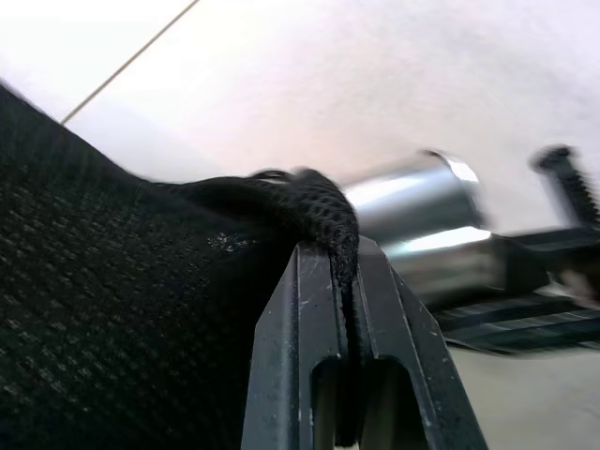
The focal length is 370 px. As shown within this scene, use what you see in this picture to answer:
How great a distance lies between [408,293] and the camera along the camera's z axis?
0.064 meters

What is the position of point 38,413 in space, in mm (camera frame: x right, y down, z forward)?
(-48, 34, 67)

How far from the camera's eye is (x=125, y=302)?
78 mm

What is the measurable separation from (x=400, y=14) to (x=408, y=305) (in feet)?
0.907

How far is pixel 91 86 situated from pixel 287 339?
213mm

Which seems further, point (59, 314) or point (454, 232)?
point (454, 232)

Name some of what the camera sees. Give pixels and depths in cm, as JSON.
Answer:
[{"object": "black drawstring pouch", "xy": [141, 280], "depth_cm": 8.2}]

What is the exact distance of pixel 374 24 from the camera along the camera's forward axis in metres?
0.264

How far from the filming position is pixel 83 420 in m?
0.068

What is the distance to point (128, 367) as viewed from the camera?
0.073 meters

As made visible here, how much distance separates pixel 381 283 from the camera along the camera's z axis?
65mm

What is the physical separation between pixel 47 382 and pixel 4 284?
0.074ft

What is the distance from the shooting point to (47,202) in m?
0.083

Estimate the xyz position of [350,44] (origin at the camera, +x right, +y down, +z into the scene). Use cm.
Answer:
(3.4, -12.6, 25.3)

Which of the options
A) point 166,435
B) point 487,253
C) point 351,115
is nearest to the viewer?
point 166,435

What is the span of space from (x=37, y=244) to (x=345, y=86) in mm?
203

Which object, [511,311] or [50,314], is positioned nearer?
[50,314]

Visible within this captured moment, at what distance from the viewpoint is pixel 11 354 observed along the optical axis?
6.9 cm
